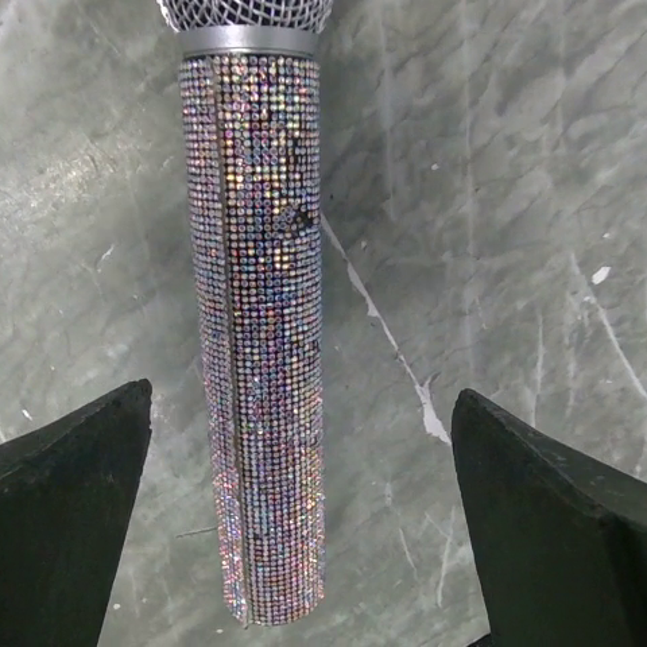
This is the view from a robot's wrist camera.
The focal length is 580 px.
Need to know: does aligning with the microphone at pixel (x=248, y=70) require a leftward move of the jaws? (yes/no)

Yes

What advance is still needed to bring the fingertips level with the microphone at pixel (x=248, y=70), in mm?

60 mm.

